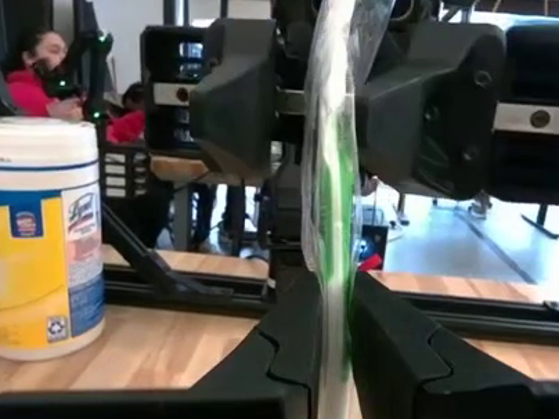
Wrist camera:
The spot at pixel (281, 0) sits 18.8 cm from the camera.
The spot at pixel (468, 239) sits 332.7 cm from the camera.
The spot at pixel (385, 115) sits 12.7 cm from the camera.
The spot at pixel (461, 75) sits 15.5 cm from the camera.
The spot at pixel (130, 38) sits 352.8 cm from the camera.
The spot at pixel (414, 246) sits 310.4 cm from the camera.
